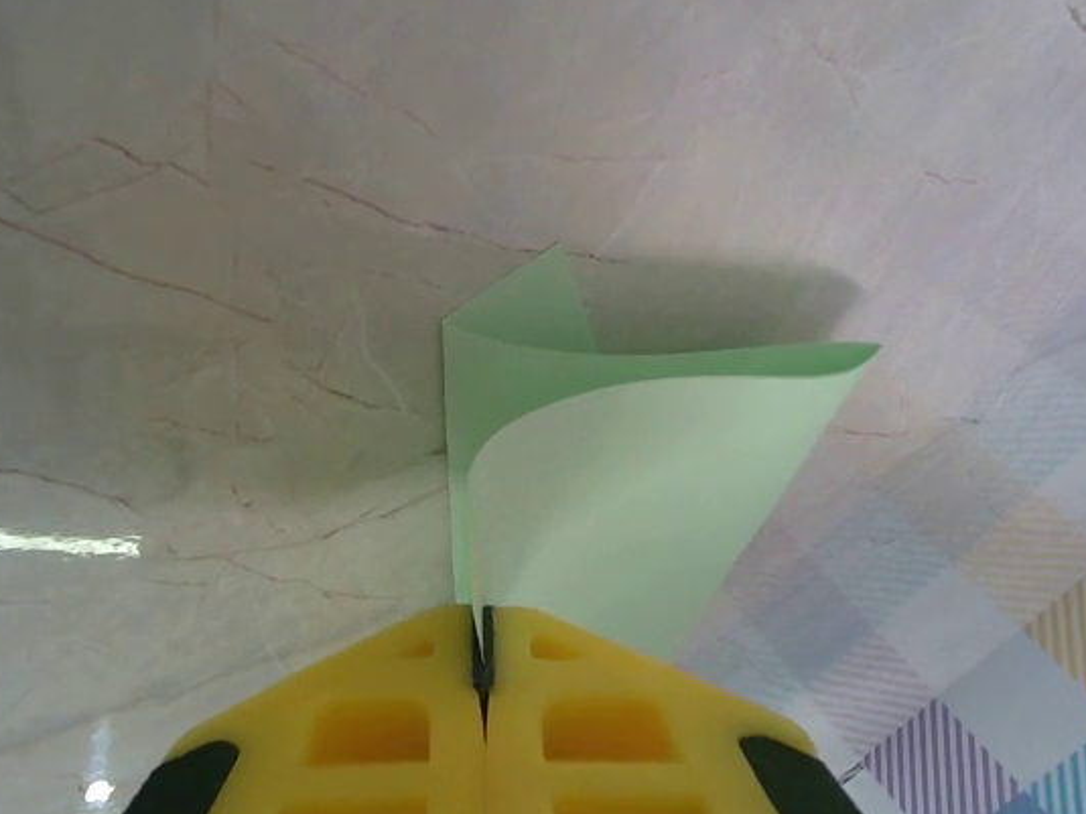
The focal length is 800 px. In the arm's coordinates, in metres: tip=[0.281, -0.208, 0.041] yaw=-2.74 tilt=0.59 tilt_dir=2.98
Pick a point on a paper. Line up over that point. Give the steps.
Paper: pixel (614, 478)
Where the gripper would land: (391, 499)
Gap right in the image ≈ 0.039 m
Gap up in the image ≈ -0.020 m, after correcting for the viewing angle (in raw pixels, the point is above the landing spot)
Image right, in the arm's axes = (cos(yaw), sin(yaw)) = (cos(-2.74), sin(-2.74)) = (-0.920, -0.391)
Image up, in the arm's axes = (-sin(yaw), cos(yaw)) = (0.391, -0.920)
Move = gap right × image right + gap up × image up = 0.039 × (-0.920, -0.391) + (-0.020) × (0.391, -0.920) = (-0.044, 0.003) m
New position = tip + move = (0.281, -0.208) + (-0.044, 0.003) = (0.237, -0.205) m
Distance to move = √((-0.044)² + 0.003²) = 0.044 m
Lined up already (within 0.02 m)? 0.044 ≥ 0.02, so no
